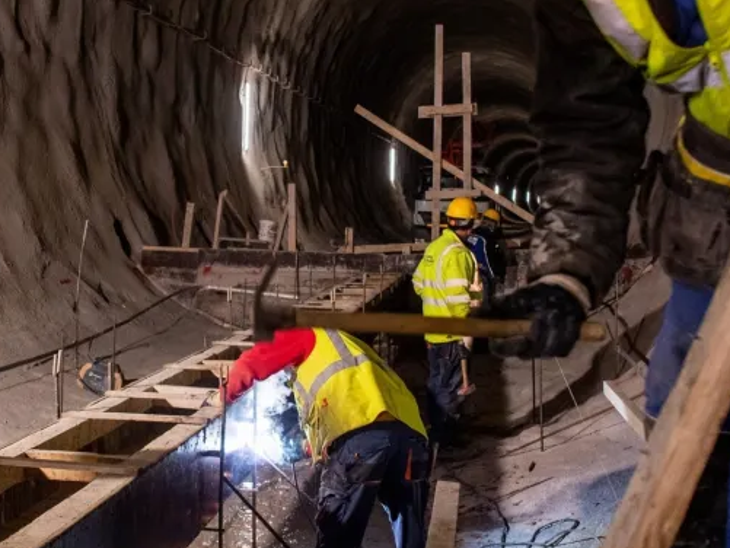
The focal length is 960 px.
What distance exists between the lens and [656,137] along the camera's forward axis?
40.3 ft

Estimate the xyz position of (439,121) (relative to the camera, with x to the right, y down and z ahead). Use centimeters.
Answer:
(100, -206, 1299)

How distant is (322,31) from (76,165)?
8254 mm

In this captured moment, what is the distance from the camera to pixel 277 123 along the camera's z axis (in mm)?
15647

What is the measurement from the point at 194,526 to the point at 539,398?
4.76 m

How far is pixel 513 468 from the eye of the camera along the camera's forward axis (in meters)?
7.93

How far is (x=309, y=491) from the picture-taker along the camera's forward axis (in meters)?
7.90

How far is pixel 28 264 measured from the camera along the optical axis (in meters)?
8.03

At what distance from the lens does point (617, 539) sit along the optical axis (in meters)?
1.56

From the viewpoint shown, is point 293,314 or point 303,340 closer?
point 293,314

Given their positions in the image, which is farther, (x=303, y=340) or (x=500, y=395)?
(x=500, y=395)

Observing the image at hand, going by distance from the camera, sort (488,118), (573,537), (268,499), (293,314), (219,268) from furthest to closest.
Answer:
1. (488,118)
2. (219,268)
3. (268,499)
4. (573,537)
5. (293,314)

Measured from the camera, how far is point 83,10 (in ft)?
31.1

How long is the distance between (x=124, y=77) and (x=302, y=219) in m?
5.57

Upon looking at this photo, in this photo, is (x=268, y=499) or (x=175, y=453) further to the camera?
(x=268, y=499)

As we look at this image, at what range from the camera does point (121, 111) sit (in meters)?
10.5

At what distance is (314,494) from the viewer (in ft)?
25.6

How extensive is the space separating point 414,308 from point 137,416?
7746mm

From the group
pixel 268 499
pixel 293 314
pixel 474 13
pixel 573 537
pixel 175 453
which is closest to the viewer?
pixel 293 314

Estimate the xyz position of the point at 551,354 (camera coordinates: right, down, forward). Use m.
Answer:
(0.40, 0.17, 2.12)

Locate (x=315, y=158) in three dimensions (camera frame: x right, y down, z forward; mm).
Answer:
(-924, -2147, 17683)

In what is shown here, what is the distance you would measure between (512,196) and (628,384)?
75.7 ft

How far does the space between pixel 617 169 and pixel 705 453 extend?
3.29 ft
